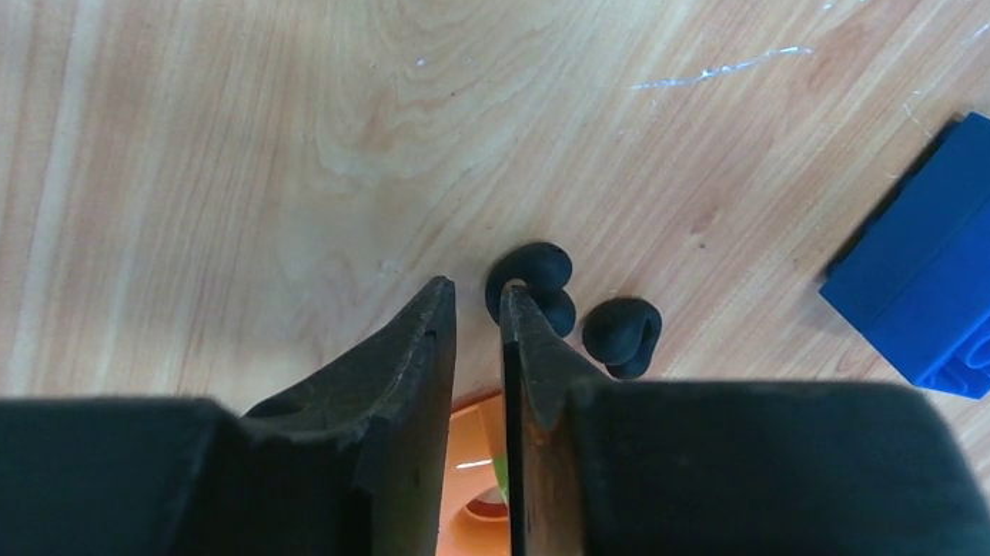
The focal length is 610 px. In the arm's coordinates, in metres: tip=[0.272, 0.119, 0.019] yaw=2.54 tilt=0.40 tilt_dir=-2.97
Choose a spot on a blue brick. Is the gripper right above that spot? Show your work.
Blue brick: pixel (975, 267)
Going straight down, the gripper lands at: (469, 278)
Gap right in the picture ≈ 0.119 m
Gap up in the picture ≈ 0.003 m
Picture right, in the arm's axes = (cos(yaw), sin(yaw)) = (cos(2.54), sin(2.54)) = (-0.824, 0.566)
Picture up, in the arm's axes = (-sin(yaw), cos(yaw)) = (-0.566, -0.824)
Move = gap right × picture right + gap up × picture up = 0.119 × (-0.824, 0.566) + 0.003 × (-0.566, -0.824) = (-0.100, 0.065) m
New position = tip + move = (0.272, 0.119) + (-0.100, 0.065) = (0.172, 0.184) m
Length of the move = √((-0.100)² + 0.065²) = 0.119 m
Lined up (within 0.02 m)? 0.119 ≥ 0.02, so no
